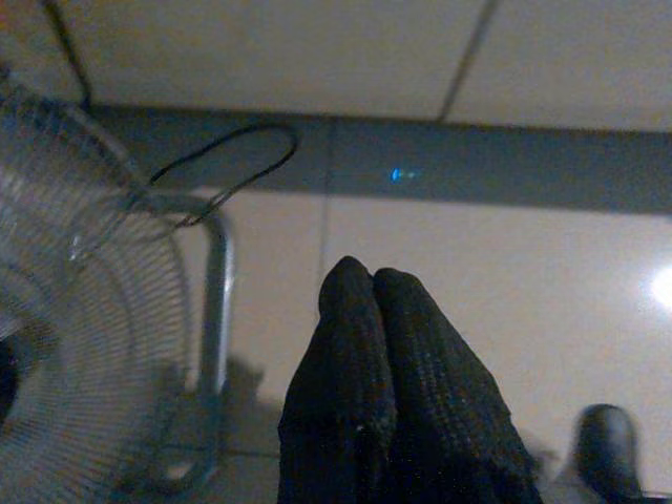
How far do you reckon pixel <538, 436> is from pixel <580, 37>? Give it in centimeters. Just the number.

47.0

Kindly provide the distance between pixel <382, 60> and pixel <456, 249>. Give it in centimeters. Just the number.

28.0

Work out whether pixel <538, 436> or pixel <382, 60> is the more distant one.

pixel <538, 436>

If I'm looking through this camera, how far away is pixel <615, 341>? Give it in centimeters. Just the number.

56.9

Pixel <580, 37> closer than 20 cm to the lens?

no

does pixel <610, 372> exceed 24 cm in distance from the camera

yes

the depth at pixel <246, 242>? Give it in centimeters. Just the number.

61.9

